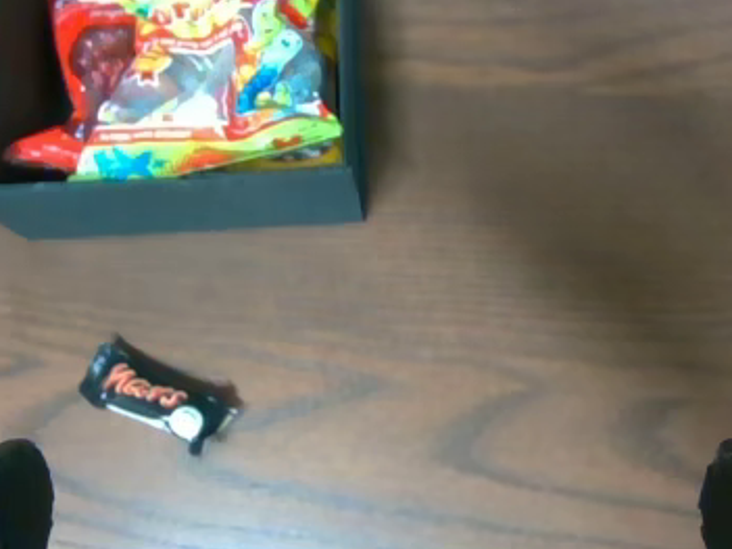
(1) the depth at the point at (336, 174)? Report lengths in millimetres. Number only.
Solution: 324
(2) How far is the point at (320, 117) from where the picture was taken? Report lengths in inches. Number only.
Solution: 12.6
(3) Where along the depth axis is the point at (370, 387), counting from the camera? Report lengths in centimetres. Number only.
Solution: 36.8
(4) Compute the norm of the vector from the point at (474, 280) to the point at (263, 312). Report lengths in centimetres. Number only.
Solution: 11.9
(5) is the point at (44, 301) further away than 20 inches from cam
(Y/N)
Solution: N
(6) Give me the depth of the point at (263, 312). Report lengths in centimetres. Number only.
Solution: 38.3
